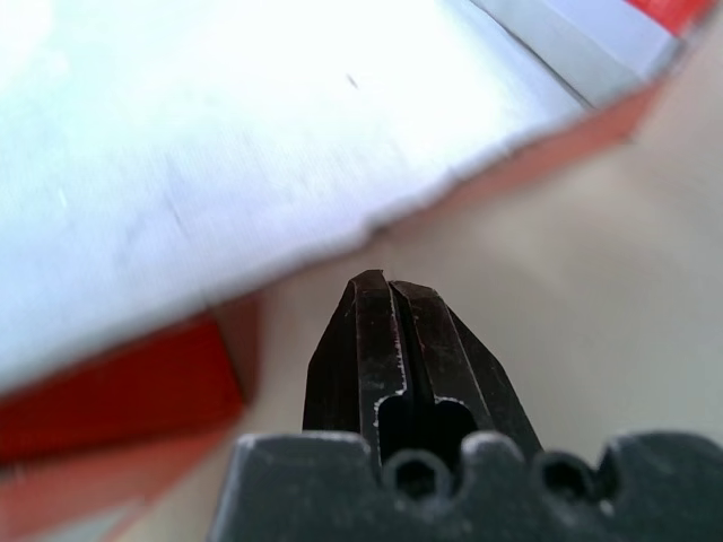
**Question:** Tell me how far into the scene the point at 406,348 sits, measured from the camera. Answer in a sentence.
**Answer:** The camera is separated from the point at 406,348 by 6.7 centimeters.

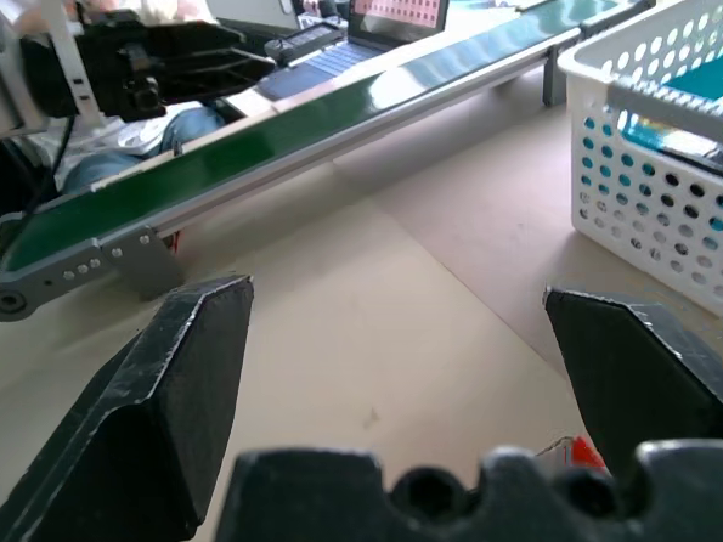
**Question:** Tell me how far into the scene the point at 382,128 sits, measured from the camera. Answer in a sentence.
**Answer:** The camera is separated from the point at 382,128 by 43.8 centimeters.

